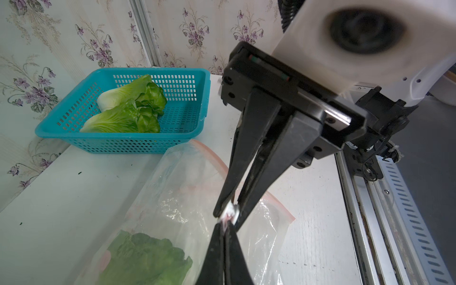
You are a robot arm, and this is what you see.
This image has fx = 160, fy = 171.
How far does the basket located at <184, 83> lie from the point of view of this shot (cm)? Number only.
50.4
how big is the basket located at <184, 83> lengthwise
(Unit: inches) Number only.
14.2
